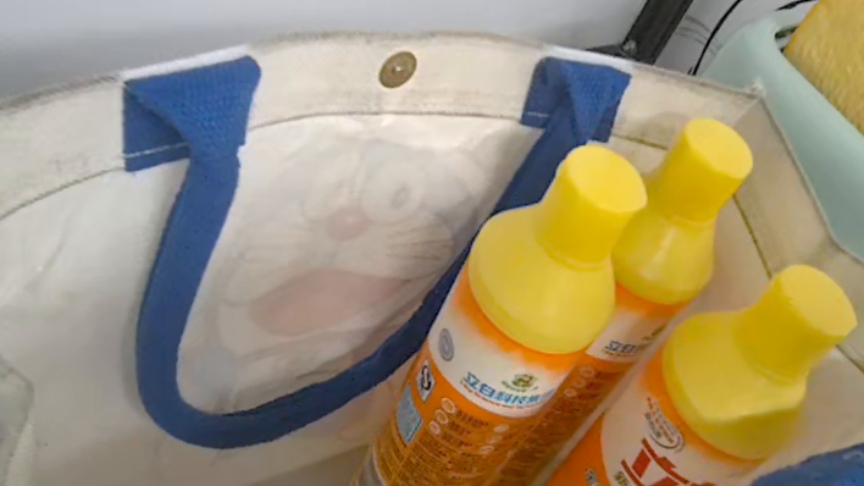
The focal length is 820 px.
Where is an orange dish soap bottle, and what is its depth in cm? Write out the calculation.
Location: (527, 308)
Endpoints: (434, 324), (556, 389)
Size in the image = √((556 − 434)² + (389 − 324)²) = 138 px
Real size ≈ 5.0 cm
Depth = focal length × real size / size in the image = 820 × 5.0 / 138 = 29.7 cm
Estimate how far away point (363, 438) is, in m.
0.437
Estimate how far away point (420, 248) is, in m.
0.344
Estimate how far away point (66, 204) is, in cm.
21.8
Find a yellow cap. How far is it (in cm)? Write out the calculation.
Location: (796, 322)
Endpoints: (753, 364), (835, 282)
Size in the image = √((835 − 753)² + (364 − 282)²) = 116 px
Real size ≈ 3.6 cm
Depth = focal length × real size / size in the image = 820 × 3.6 / 116 = 25.4 cm
